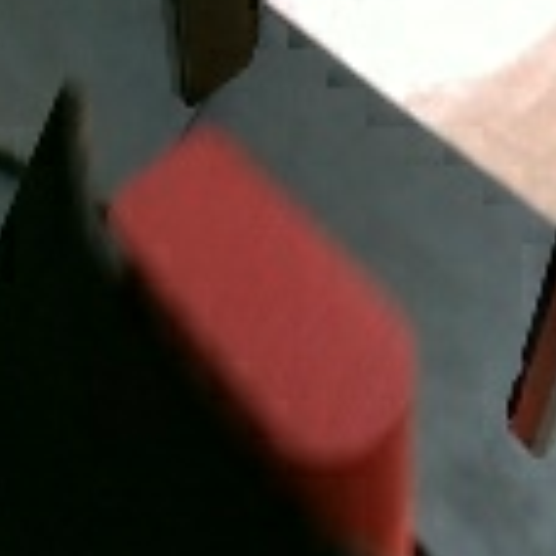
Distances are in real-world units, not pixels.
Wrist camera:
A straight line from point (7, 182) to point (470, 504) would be 256 mm long.
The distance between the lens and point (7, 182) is 392 mm.
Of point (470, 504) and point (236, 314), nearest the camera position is point (236, 314).
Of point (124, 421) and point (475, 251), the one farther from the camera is point (475, 251).
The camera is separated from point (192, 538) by 123 mm.
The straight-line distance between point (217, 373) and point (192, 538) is 21 mm.
